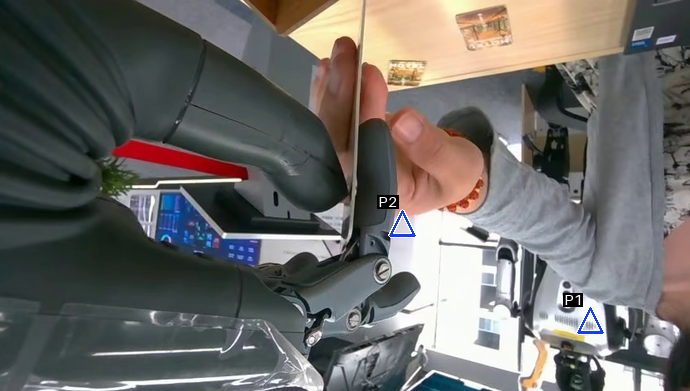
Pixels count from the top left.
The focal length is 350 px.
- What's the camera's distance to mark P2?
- 562 centimeters
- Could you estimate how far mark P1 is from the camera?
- 147 centimeters
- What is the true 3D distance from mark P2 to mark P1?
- 415 centimeters
